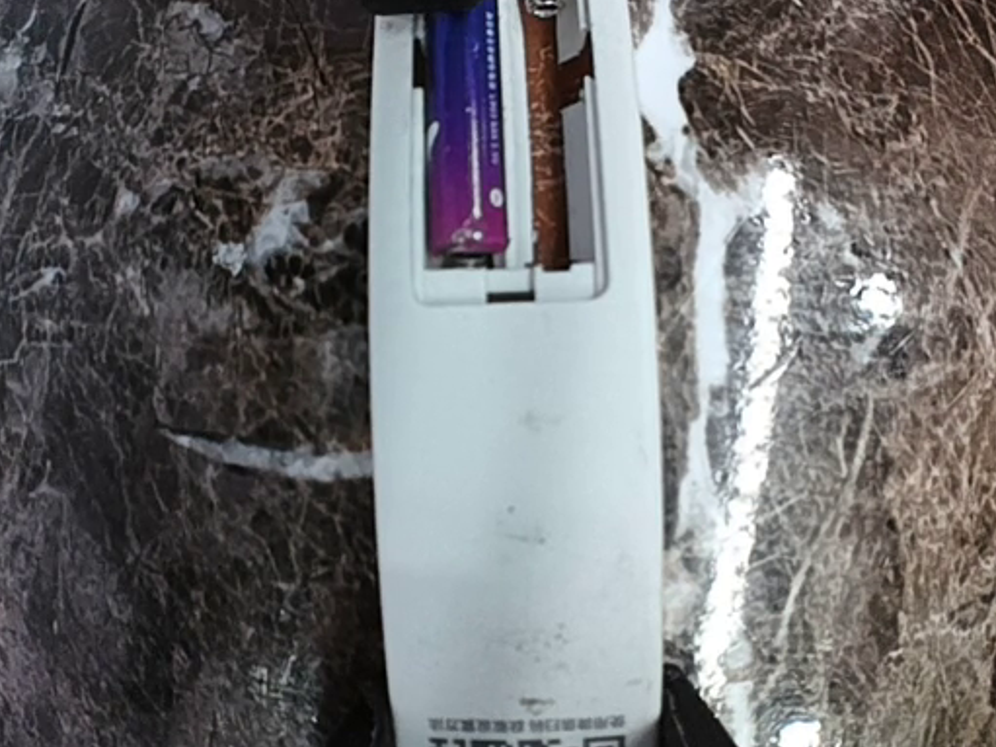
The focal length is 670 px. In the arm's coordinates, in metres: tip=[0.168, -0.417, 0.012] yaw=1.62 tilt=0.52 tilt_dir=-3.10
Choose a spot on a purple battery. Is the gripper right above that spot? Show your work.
Purple battery: at (460, 127)
Where the gripper would land: (529, 698)
Gap right in the image ≈ -0.008 m
Gap up in the image ≈ 0.080 m
Image right, in the arm's axes = (cos(yaw), sin(yaw)) = (cos(1.62), sin(1.62)) = (-0.049, 0.999)
Image up, in the arm's axes = (-sin(yaw), cos(yaw)) = (-0.999, -0.049)
Move = gap right × image right + gap up × image up = -0.008 × (-0.049, 0.999) + 0.080 × (-0.999, -0.049) = (-0.080, -0.012) m
Goal = tip + move = (0.168, -0.417) + (-0.080, -0.012) = (0.088, -0.429) m
Distance to move = √((-0.080)² + (-0.012)²) = 0.081 m
Lined up (within 0.02 m)? 0.081 ≥ 0.02, so no
